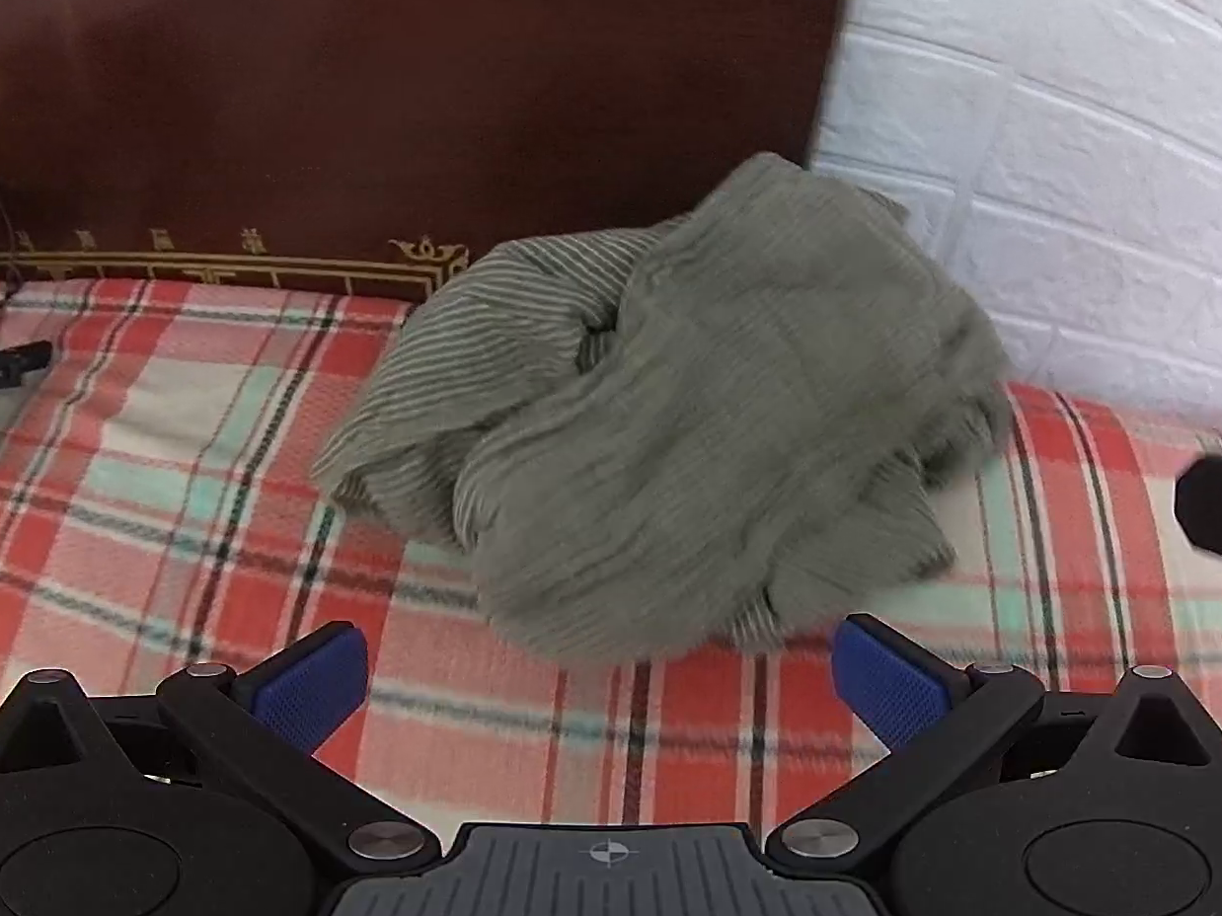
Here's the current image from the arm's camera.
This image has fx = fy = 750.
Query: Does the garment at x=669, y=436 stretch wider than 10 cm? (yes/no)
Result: Yes.
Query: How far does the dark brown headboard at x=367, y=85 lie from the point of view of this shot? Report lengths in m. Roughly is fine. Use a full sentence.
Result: Relative to the camera, the dark brown headboard at x=367, y=85 sits at a depth of 0.32 m.
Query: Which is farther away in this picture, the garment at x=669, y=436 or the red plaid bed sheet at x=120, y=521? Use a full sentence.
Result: Comparing the garment at x=669, y=436 with the red plaid bed sheet at x=120, y=521, the object at greater depth is the red plaid bed sheet.
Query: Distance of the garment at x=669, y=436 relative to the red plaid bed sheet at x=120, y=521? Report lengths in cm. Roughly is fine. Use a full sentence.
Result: The distance of the red plaid bed sheet at x=120, y=521 from the garment at x=669, y=436 is about 27 cm.
